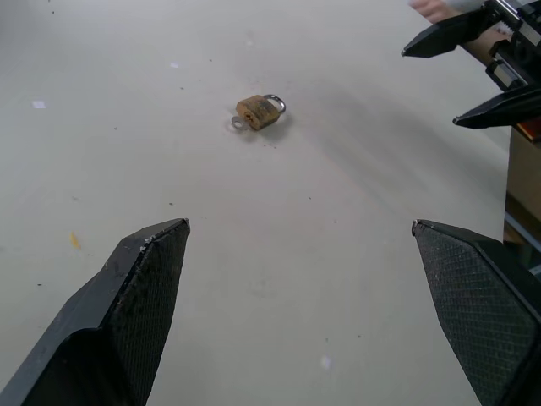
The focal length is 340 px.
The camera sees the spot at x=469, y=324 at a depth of 7.3 cm.
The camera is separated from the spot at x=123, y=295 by 6.3 cm.
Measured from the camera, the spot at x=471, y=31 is 25.3 cm away.
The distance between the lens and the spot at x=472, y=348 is 7.1 cm.
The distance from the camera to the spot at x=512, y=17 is 23.5 cm.
